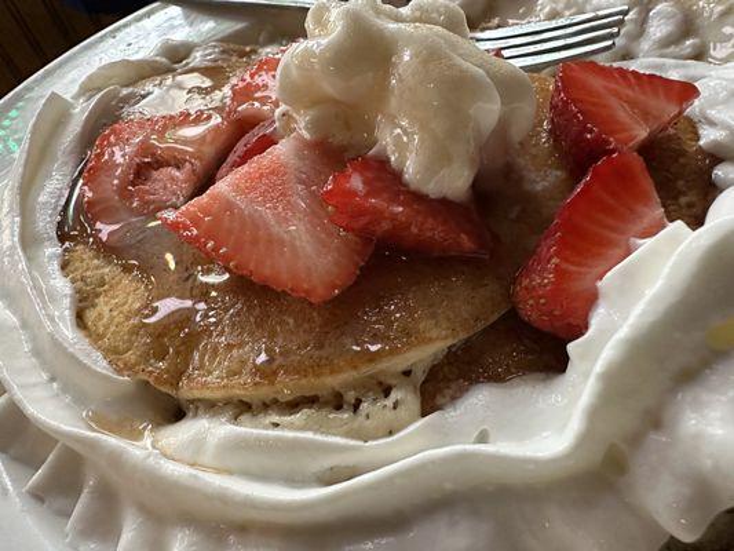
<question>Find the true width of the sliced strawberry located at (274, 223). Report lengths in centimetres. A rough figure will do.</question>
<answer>3 centimetres</answer>
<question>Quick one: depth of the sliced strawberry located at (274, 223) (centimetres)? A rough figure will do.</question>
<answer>24 centimetres</answer>
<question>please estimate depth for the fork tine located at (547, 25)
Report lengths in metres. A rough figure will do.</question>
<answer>0.32 metres</answer>
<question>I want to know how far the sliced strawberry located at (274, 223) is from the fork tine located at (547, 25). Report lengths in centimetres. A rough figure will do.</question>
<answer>11 centimetres</answer>
